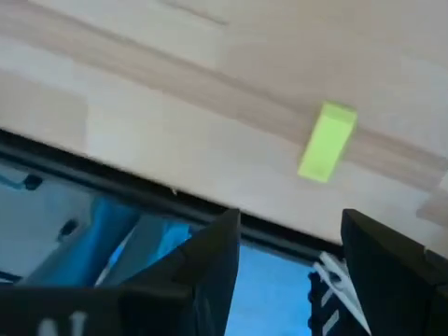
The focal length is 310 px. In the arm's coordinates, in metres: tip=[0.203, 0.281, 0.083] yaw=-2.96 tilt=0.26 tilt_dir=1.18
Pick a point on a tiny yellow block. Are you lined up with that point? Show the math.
Tiny yellow block: at (327, 142)
Going straight down, the gripper lands at: (303, 118)
Gap right in the image ≈ 0.015 m
Gap up in the image ≈ -0.011 m
Image right, in the arm's axes = (cos(yaw), sin(yaw)) = (cos(-2.96), sin(-2.96)) = (-0.984, -0.181)
Image up, in the arm's axes = (-sin(yaw), cos(yaw)) = (0.181, -0.984)
Move = gap right * image right + gap up * image up = 0.015 * (-0.984, -0.181) + (-0.011) * (0.181, -0.984) = (-0.017, 0.008) m
New position = tip + move = (0.203, 0.281) + (-0.017, 0.008) = (0.186, 0.289) m
Distance to move = sqrt((-0.017)^2 + 0.008^2) = 0.019 m
Lined up (within 0.02 m)? 0.019 < 0.02, so yes
